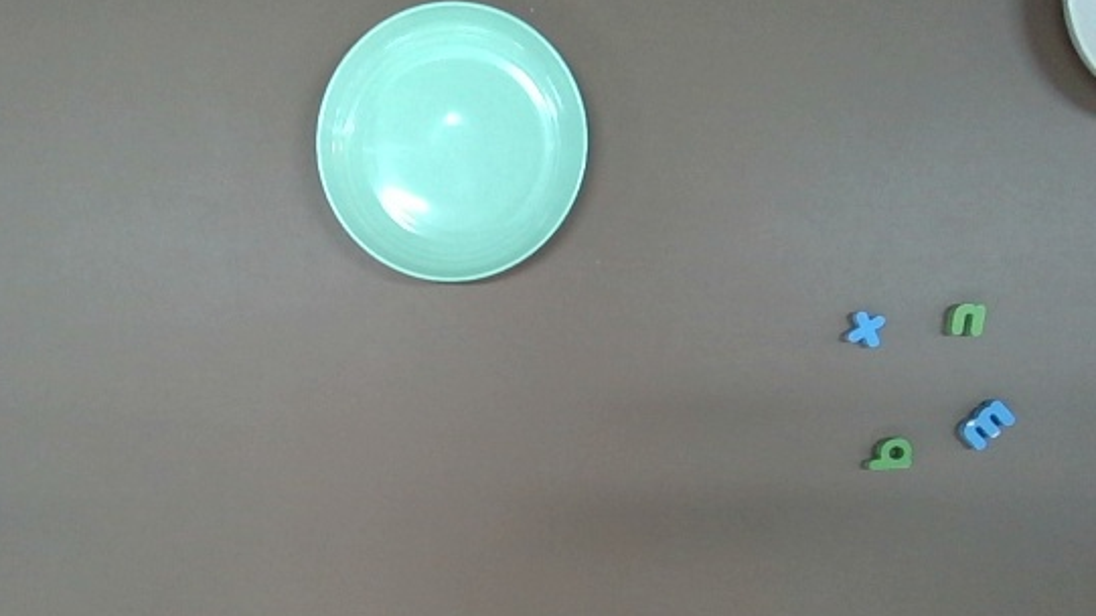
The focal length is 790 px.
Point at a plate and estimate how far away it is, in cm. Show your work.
Position in the image: (454, 116)
Endpoints: (451, 3), (451, 280)
Span in the image = 280 − 3 = 277 px
Real span ≈ 19.9 cm
Distance = focal length × real span ÷ span in the image = 790 × 19.9 ÷ 277 = 56.8 cm
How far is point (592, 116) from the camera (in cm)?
59.3
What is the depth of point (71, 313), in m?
0.629
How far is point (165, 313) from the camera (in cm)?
62.6
